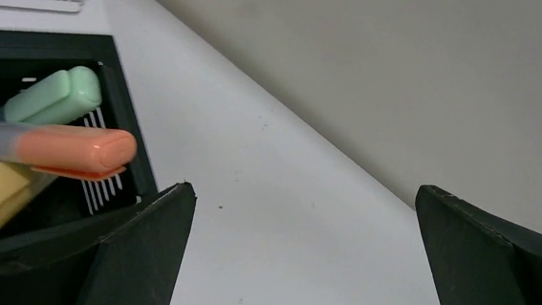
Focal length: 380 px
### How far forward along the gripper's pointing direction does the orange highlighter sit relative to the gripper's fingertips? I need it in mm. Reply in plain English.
6 mm or so.

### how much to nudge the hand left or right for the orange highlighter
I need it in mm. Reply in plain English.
Looks like 84 mm left.

